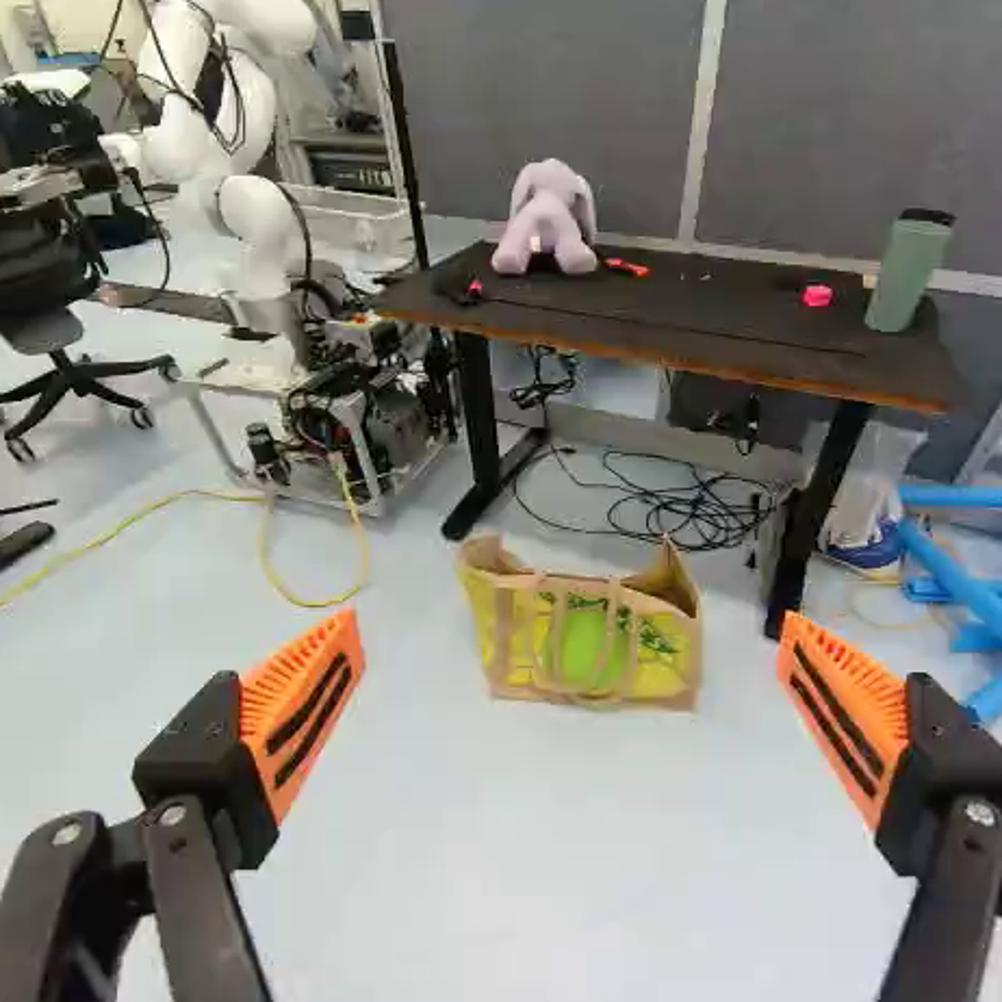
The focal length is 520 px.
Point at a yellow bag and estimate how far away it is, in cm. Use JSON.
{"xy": [638, 656], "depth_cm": 103.6}
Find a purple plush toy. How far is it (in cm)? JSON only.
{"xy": [547, 220], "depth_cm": 116.0}
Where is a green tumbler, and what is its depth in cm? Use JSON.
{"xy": [909, 276], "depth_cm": 88.6}
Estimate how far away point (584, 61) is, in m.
1.23
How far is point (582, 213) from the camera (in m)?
1.27
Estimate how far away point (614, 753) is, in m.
1.02
